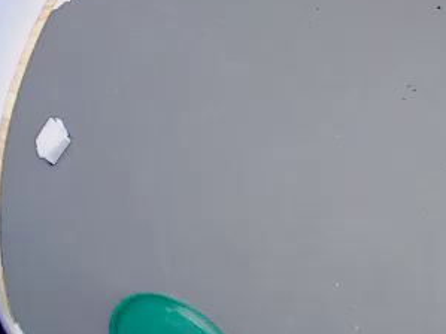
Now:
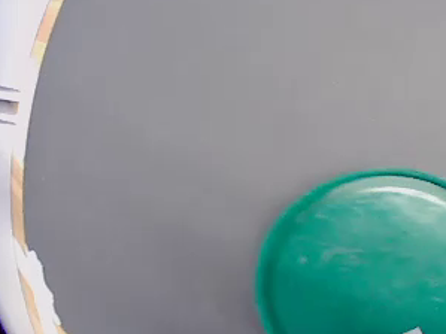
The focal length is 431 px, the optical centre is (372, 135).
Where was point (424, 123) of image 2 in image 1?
[169, 266]
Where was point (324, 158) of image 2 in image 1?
[127, 284]
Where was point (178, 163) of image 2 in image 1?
[70, 280]
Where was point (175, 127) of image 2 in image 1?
[65, 260]
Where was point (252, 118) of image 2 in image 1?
[95, 259]
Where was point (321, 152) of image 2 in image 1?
[125, 281]
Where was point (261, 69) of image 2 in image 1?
[94, 231]
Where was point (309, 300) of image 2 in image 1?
out of view
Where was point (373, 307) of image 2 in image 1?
out of view
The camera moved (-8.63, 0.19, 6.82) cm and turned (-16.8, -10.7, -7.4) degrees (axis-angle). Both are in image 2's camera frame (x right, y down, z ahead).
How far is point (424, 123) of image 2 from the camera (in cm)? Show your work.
Same point in image 1: (169, 266)
Lens distortion: too large to triangulate
Depth ≈ 13.5 cm
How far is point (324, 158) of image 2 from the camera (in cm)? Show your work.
Same point in image 1: (127, 284)
Lens distortion: too large to triangulate
Depth ≈ 13.6 cm
